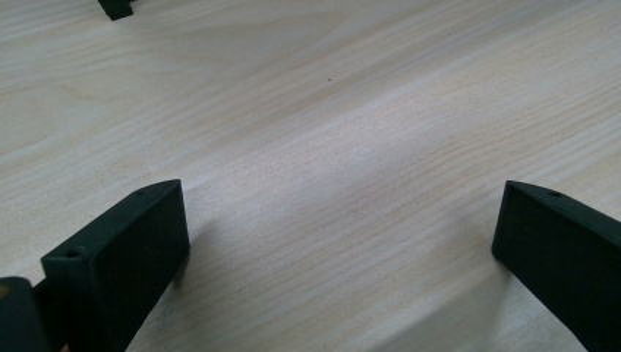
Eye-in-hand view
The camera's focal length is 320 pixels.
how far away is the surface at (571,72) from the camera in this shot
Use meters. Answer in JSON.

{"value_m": 0.138}

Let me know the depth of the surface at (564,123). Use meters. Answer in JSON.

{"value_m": 0.126}

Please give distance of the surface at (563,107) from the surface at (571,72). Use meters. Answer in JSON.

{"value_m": 0.022}

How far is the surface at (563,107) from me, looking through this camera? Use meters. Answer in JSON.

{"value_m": 0.130}

